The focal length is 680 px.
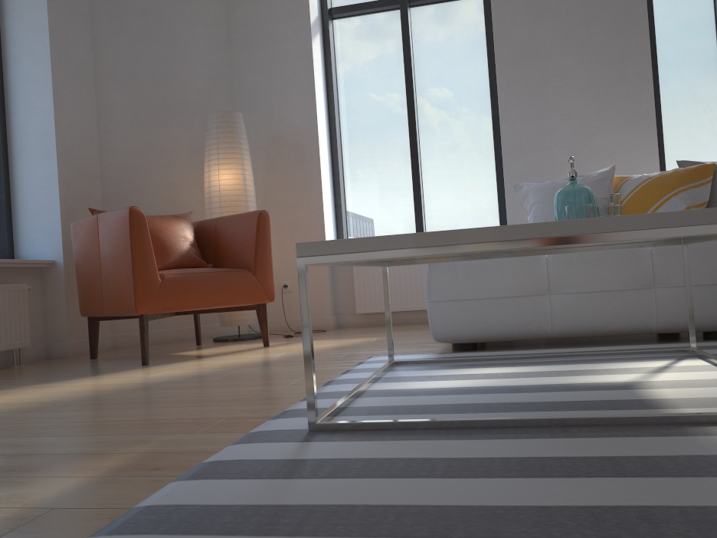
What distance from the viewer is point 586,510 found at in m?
0.93

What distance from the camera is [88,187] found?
14.6 ft

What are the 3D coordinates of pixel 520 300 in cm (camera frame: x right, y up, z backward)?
(68, -13, -287)

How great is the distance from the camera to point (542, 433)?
4.55 feet

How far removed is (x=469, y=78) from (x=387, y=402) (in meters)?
3.90

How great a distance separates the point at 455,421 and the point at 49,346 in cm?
338

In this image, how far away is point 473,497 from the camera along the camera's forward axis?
1018 millimetres

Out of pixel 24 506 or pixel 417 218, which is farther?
pixel 417 218

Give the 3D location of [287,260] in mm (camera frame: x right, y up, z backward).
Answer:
(-525, 60, -5027)

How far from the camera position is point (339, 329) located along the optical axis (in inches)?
196

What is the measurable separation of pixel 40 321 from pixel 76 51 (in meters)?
1.76

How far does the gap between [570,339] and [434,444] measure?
80.9 inches

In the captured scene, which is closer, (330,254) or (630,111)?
(330,254)

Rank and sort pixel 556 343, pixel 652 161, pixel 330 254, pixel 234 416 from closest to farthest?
pixel 330 254 < pixel 234 416 < pixel 556 343 < pixel 652 161

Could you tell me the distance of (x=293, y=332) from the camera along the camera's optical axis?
4.91 metres

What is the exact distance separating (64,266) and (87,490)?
3.20m

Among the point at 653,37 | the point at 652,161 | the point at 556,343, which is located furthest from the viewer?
the point at 653,37

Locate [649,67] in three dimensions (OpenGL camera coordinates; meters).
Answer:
(1.92, 1.33, -4.49)

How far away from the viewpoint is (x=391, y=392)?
201 centimetres

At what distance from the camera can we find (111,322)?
4.57 m

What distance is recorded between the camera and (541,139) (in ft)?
15.2

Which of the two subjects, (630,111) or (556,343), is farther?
(630,111)

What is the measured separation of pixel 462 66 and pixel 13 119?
125 inches
